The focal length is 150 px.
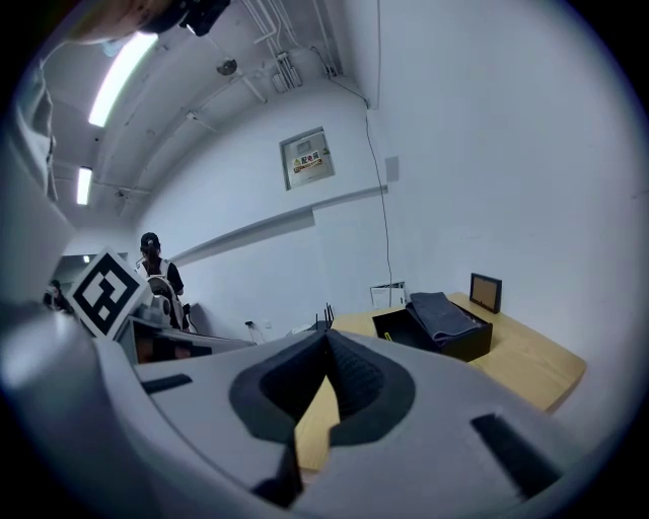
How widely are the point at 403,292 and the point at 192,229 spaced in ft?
8.373

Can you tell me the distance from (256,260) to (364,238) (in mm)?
1162

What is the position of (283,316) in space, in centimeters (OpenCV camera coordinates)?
(-45.5, 65.8, 157.1)

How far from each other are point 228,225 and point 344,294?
141.4 cm

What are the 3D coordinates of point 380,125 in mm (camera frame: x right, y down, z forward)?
(436, -1032, 946)

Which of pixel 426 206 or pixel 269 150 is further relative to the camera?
pixel 269 150

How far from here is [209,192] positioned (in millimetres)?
1573

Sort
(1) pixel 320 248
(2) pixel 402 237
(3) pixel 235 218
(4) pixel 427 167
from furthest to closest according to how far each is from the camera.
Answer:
(3) pixel 235 218 > (1) pixel 320 248 > (2) pixel 402 237 > (4) pixel 427 167

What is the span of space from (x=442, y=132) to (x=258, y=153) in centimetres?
164.4

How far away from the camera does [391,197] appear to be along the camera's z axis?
1.143 m

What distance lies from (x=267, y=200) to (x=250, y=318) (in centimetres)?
138.7

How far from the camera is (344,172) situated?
118.5cm

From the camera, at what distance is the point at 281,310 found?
1.571 meters

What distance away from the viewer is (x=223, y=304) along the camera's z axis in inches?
70.41

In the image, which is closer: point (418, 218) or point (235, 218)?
point (418, 218)

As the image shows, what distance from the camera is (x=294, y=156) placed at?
4.321 ft

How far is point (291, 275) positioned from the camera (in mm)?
1509

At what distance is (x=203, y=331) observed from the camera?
6.475 feet

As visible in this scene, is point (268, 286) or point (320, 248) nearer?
point (320, 248)

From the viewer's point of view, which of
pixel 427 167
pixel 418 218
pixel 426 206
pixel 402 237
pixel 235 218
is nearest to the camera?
pixel 427 167

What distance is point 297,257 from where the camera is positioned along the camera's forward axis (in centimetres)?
148.0

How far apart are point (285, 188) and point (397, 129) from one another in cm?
101.7

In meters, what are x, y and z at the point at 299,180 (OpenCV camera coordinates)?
(-0.236, -0.698, 1.322)
